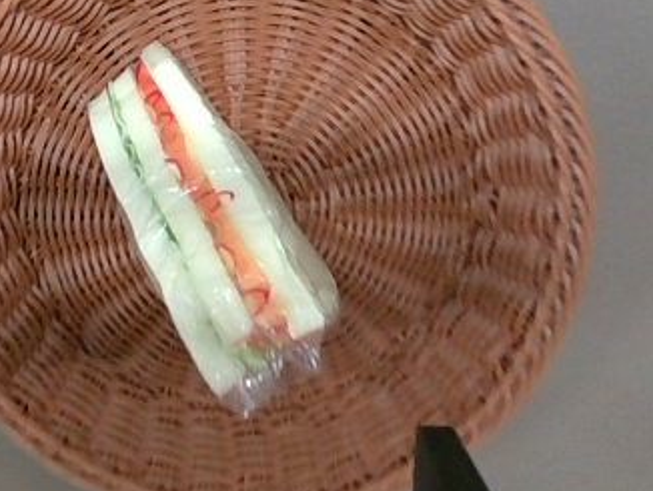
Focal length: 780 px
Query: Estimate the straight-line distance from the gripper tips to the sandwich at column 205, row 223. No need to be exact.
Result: 13 cm.
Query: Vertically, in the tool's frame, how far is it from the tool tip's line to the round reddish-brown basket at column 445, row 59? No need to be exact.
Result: Up by 8 cm.
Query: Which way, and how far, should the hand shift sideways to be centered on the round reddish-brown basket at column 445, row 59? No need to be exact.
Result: Right by 10 cm.
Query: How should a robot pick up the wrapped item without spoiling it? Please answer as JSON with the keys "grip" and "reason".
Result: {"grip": "Close gently on both sides and lift slowly", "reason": "It is soft and could be squashed"}
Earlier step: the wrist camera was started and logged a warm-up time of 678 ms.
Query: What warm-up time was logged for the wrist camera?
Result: 678 ms
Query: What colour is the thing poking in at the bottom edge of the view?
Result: Black
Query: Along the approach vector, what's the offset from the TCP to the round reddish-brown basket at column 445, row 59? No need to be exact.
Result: 21 cm.
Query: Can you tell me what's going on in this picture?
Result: A sandwich in clear plastic wrap lies in a round, reddish-brown woven basket, with a dark gripper tip poking in at the bottom edge.
